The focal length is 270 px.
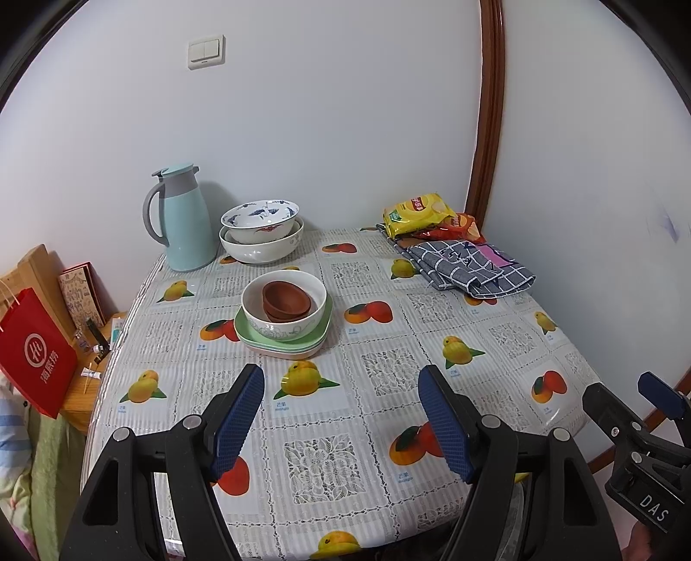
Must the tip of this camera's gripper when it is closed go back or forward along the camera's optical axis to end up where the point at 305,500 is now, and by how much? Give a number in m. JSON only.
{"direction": "forward", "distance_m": 0.089}

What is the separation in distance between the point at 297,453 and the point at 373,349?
0.631ft

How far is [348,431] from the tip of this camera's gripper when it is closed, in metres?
0.199

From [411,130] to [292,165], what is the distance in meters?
0.350

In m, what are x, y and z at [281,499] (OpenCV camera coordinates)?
(-0.063, 0.210, 0.217)

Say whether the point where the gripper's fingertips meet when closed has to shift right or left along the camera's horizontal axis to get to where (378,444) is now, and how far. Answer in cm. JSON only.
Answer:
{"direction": "right", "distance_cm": 4.4}

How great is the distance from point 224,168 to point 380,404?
2.038 ft

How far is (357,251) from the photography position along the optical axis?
625 millimetres

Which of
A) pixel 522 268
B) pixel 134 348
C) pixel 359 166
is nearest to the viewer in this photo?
pixel 134 348

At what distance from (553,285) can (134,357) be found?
0.955m

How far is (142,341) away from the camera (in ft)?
1.210

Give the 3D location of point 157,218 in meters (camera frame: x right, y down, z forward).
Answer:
(-0.492, -0.220, 0.562)

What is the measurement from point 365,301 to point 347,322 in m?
0.063

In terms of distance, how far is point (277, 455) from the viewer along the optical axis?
0.259 meters

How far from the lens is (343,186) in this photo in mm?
677

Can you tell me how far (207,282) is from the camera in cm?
50.6

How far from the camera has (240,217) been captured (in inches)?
23.47

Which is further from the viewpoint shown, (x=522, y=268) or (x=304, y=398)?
(x=522, y=268)

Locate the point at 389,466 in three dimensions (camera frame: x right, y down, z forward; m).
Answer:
(0.055, 0.187, 0.255)

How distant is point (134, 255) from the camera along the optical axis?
23.67 inches

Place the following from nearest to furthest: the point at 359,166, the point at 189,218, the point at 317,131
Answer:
the point at 189,218, the point at 317,131, the point at 359,166

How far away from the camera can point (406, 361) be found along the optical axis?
377 mm

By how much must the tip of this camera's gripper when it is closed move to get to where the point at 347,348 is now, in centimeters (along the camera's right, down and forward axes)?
(1.0, 3.7, 26.2)

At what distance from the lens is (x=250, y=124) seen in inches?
20.18

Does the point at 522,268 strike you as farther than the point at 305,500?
Yes

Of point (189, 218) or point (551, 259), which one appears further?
point (551, 259)

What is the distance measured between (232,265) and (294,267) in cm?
15.0
